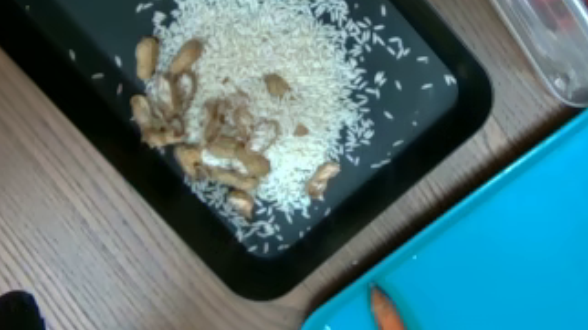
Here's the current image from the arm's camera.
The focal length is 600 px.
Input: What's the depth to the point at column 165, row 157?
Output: The point at column 165, row 157 appears at a camera distance of 36.7 centimeters.
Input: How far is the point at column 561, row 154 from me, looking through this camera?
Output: Along the camera's viewing axis, the point at column 561, row 154 is 35.4 centimeters out.
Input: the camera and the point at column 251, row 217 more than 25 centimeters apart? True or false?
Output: true
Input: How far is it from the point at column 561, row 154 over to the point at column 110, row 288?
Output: In the real scene, the point at column 561, row 154 and the point at column 110, row 288 are separated by 29.5 centimeters, point to point.
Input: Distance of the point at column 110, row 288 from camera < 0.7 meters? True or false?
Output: true
